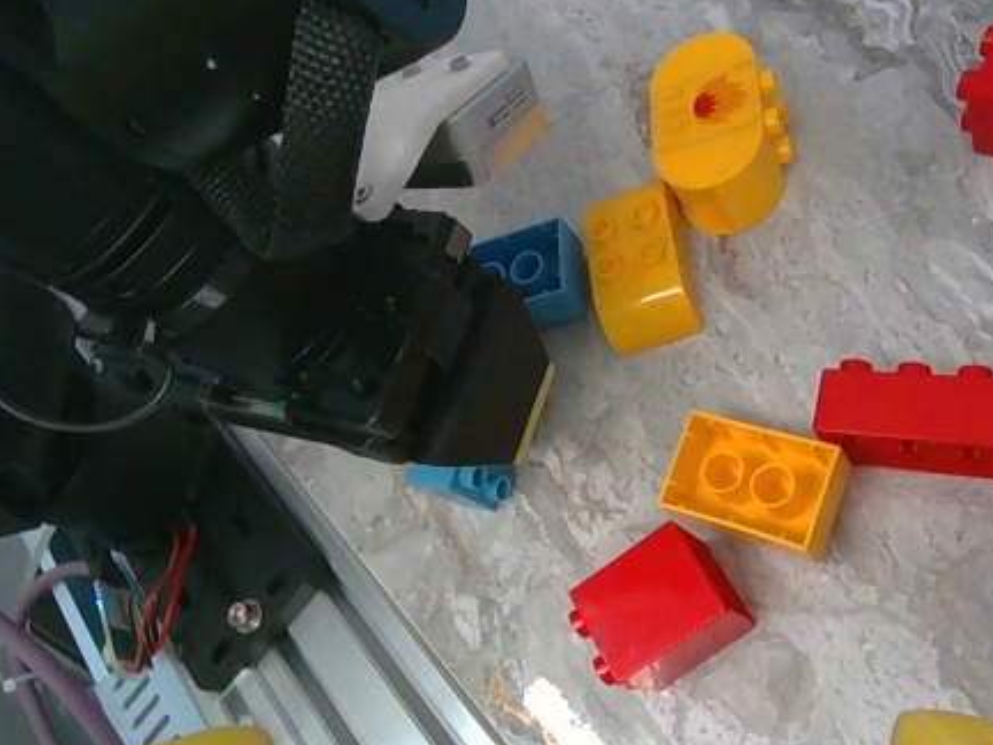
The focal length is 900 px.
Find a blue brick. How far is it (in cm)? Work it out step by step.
Pixel: (539, 258)
Endpoints: (521, 231), (551, 326)
Size in pixels = √((551 - 521)² + (326 - 231)²) = 100 px
Physical size ≈ 3.7 cm
Depth = focal length · physical size / size in pixels = 900 · 3.7 / 100 = 33.3 cm
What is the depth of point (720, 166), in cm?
29.3
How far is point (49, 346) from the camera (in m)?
0.306
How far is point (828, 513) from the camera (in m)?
0.257
